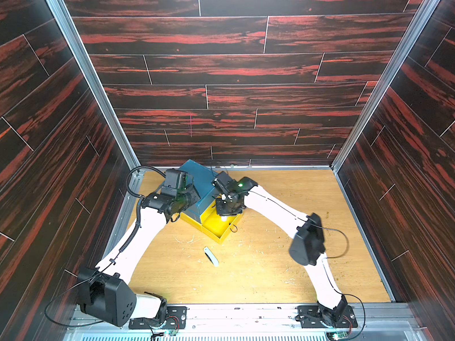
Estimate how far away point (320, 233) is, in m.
0.569
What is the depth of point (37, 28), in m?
0.621
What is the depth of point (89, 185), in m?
0.855
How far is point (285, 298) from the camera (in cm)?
80.2
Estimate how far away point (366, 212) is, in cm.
99.6
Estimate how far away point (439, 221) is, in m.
0.649
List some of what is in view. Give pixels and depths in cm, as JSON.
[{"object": "aluminium front rail", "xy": [397, 321], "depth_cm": 74.5}]
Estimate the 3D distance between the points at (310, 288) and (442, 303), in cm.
38.4
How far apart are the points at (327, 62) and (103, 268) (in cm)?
99.3
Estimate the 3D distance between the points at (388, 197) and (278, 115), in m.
0.580
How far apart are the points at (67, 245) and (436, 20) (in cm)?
144.0
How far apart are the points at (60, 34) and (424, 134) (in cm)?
128.0
